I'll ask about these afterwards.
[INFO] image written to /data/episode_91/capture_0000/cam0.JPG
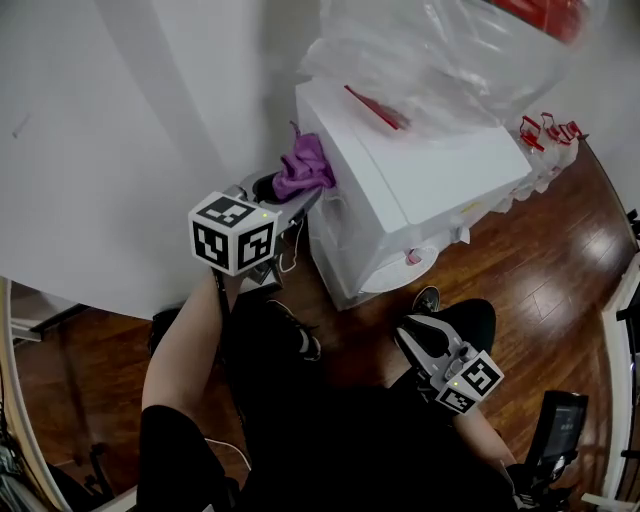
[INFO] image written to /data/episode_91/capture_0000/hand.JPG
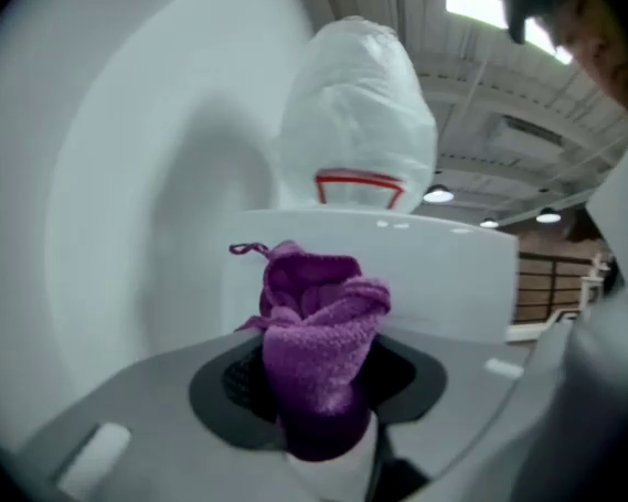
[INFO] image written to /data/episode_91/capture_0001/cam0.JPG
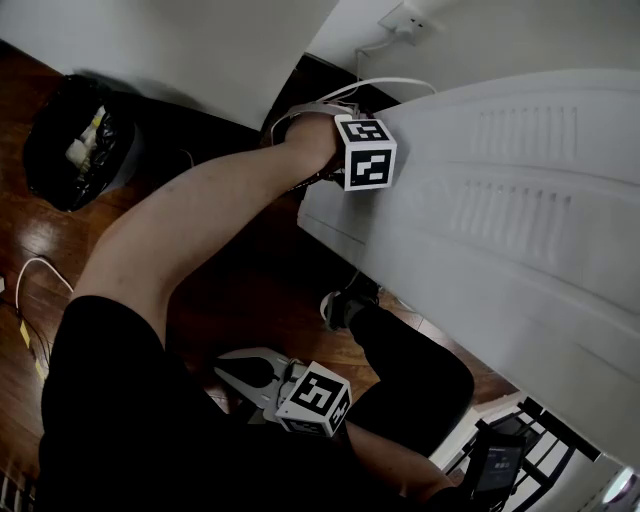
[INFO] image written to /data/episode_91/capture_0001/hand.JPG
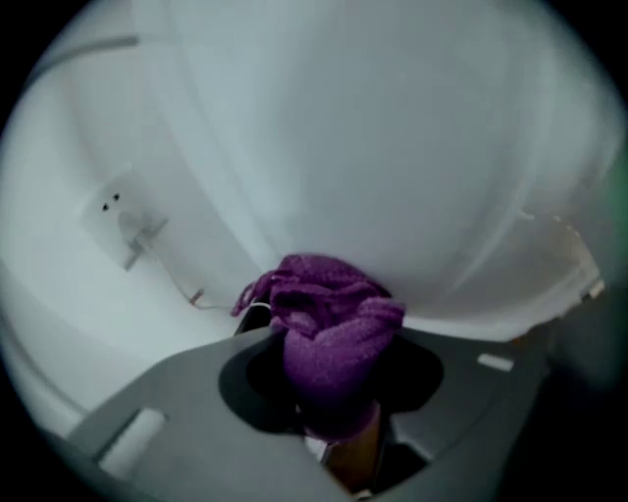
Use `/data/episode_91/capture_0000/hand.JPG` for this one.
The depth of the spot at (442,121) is 193.7 cm.
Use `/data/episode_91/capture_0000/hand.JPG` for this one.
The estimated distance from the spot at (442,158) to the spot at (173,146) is 439.1 cm.
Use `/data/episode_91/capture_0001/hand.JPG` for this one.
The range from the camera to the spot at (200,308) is 18.1 cm.
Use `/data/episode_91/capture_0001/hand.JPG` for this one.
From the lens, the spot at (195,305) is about 17.3 cm away.
